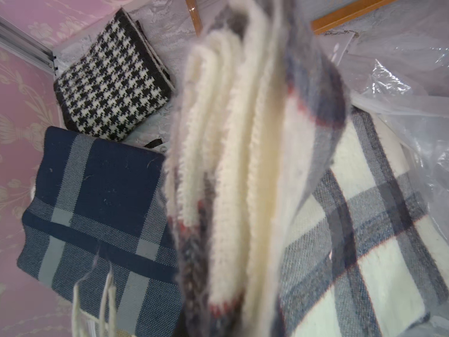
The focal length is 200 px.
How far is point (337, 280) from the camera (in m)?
0.171
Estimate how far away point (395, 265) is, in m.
0.184
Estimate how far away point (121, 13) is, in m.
0.361
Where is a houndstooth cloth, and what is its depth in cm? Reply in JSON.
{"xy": [115, 86], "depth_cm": 36.4}
